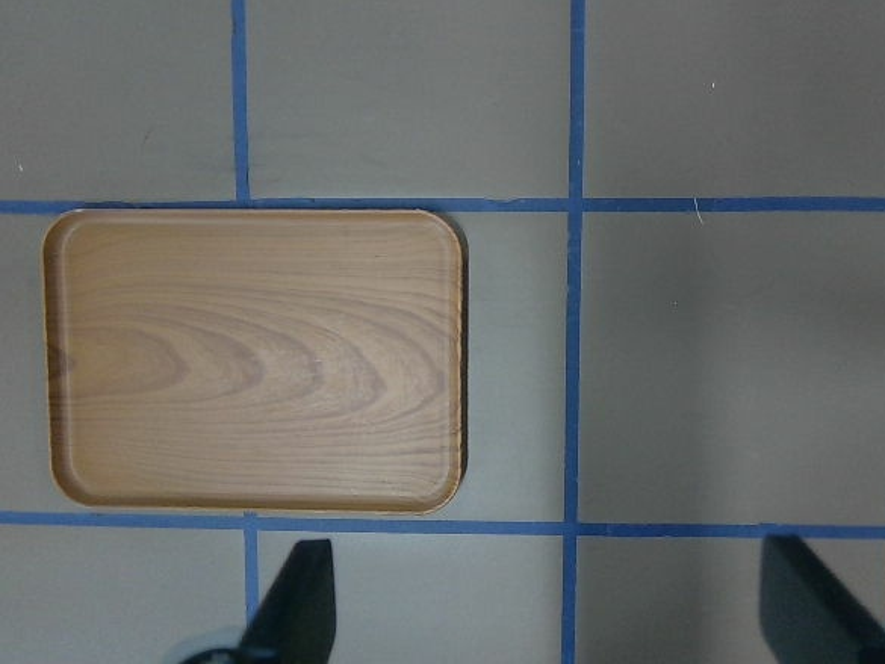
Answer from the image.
teleop check: sideways distance from claw to the wooden tray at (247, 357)?
Left by 19.5 centimeters
how far is the wooden tray in front of gripper along the direction its pointing
36.1 centimeters
